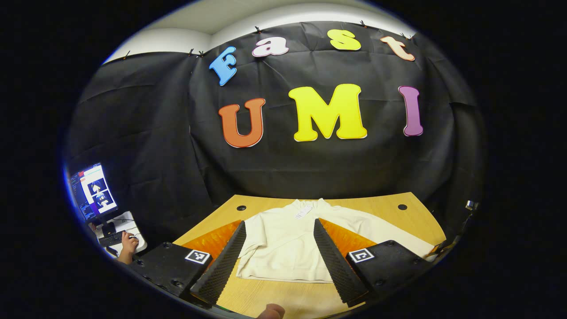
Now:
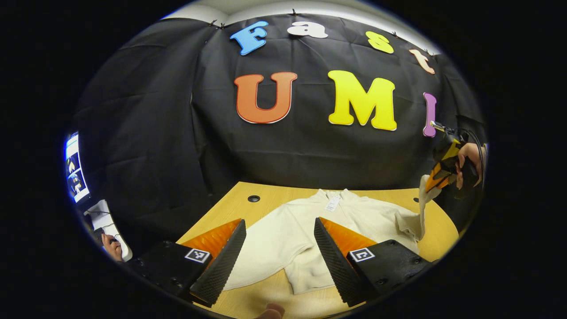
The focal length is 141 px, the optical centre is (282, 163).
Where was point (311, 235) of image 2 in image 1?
[270, 238]
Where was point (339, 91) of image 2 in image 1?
[300, 109]
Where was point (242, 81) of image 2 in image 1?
[224, 112]
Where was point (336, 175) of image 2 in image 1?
[312, 186]
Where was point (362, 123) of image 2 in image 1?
[327, 136]
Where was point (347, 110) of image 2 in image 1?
[310, 126]
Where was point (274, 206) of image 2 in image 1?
[253, 214]
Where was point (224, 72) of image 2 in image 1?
[210, 104]
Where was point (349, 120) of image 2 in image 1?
[313, 135]
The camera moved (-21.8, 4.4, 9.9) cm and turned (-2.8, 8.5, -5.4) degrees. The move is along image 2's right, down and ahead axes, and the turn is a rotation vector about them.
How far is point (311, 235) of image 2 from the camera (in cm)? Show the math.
Match in image 1: (270, 238)
Lens distortion: too large to triangulate
Estimated depth ~ 34.7 cm
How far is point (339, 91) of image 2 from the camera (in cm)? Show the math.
Match in image 1: (300, 109)
Lens distortion: too large to triangulate
Estimated depth ~ 49.7 cm
